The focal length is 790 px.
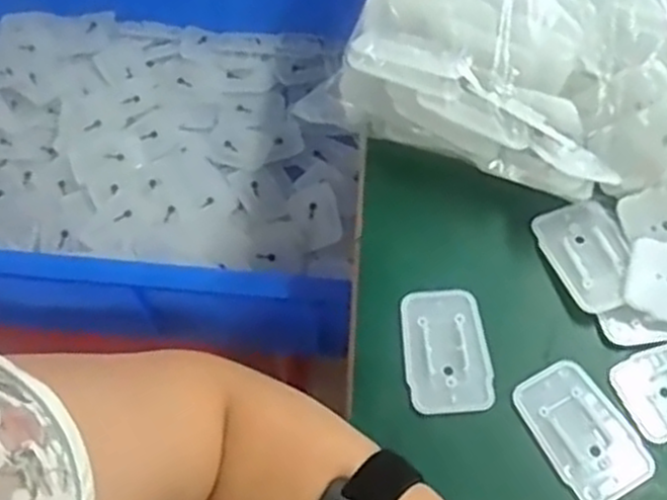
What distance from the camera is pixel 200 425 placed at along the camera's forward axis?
13.04 inches

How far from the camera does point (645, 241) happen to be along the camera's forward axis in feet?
1.468

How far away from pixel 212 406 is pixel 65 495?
0.093 meters

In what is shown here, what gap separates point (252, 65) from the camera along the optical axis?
80.3 cm

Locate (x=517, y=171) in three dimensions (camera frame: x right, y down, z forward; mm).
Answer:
(107, -46, 462)

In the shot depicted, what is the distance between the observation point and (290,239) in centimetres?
71.2

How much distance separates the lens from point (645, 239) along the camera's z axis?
1.469ft

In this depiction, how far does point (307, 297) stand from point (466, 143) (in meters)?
0.181

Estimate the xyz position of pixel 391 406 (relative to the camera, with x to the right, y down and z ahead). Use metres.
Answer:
(0.030, 0.082, 0.421)

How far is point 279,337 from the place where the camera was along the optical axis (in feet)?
2.091

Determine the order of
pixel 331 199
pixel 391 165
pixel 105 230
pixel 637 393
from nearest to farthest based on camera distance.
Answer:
pixel 637 393
pixel 391 165
pixel 105 230
pixel 331 199

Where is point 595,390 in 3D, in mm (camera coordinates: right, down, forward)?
(138, 74, 425)

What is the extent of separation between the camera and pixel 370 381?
0.428 meters

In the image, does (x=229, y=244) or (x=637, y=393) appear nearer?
(x=637, y=393)

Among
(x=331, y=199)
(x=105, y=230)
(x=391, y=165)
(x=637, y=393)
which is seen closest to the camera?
(x=637, y=393)

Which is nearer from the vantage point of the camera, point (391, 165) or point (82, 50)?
point (391, 165)

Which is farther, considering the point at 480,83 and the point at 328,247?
the point at 328,247

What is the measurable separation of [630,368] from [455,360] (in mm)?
92

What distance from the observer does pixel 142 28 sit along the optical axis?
0.795m

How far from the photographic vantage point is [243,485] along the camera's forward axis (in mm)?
335

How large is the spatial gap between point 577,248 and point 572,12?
13.4 centimetres

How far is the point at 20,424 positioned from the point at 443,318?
25.4 centimetres

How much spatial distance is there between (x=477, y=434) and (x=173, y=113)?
47.9 centimetres
